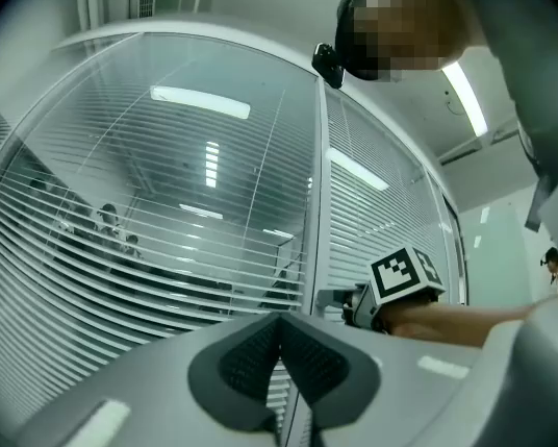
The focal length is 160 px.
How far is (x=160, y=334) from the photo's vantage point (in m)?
0.19

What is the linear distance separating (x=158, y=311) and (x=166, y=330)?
3.7 cm

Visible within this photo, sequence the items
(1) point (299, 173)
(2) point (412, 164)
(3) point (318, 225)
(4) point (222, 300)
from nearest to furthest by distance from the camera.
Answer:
1. (4) point (222, 300)
2. (3) point (318, 225)
3. (1) point (299, 173)
4. (2) point (412, 164)

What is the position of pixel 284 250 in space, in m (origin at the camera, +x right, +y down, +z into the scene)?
(0.013, 0.060, 0.342)

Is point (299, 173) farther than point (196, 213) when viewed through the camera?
Yes

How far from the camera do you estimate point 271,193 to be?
377 mm

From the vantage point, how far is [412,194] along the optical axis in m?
0.77

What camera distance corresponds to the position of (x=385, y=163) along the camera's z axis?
0.73 m

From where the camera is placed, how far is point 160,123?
1.046 feet

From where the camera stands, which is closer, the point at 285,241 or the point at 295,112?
the point at 285,241

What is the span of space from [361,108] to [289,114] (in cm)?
71.7

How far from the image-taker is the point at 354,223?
1.525ft

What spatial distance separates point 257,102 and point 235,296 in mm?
593

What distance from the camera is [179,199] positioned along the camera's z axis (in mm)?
278

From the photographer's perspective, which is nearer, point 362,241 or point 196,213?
point 196,213

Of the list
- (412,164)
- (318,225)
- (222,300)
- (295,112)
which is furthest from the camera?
(412,164)

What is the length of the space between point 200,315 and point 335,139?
0.72 metres

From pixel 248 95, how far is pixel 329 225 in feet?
1.72

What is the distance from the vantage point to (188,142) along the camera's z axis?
1.095 ft

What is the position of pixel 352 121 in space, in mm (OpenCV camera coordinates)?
(396, -567, 744)

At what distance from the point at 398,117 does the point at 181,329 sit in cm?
226.7

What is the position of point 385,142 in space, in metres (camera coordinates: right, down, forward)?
(0.690, -0.546, 0.861)

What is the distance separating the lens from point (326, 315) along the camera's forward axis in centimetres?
32.5
